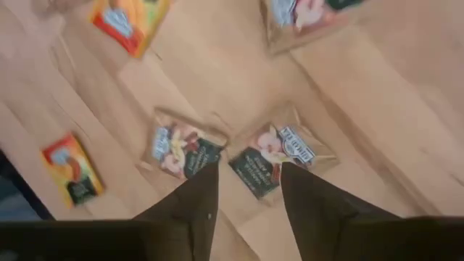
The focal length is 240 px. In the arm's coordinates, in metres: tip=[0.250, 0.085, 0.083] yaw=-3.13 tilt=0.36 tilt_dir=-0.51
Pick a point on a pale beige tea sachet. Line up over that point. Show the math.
Pale beige tea sachet: pixel (274, 158)
Spot straight below the gripper: (276, 135)
Offset right in the picture ≈ -0.001 m
Offset up in the picture ≈ -0.021 m
Picture right, in the arm's axes = (cos(yaw), sin(yaw)) = (cos(-3.13), sin(-3.13)) = (-1.000, -0.012)
Picture up, in the arm's axes = (-sin(yaw), cos(yaw)) = (0.012, -1.000)
Move = offset right × picture right + offset up × picture up = -0.001 × (-1.000, -0.012) + (-0.021) × (0.012, -1.000) = (0.001, 0.021) m
Target = tip + move = (0.250, 0.085) + (0.001, 0.021) = (0.251, 0.106) m
Length of the move = √(0.001² + 0.021²) = 0.021 m
Lined up to begin with (within 0.02 m)? 0.021 ≥ 0.02, so no
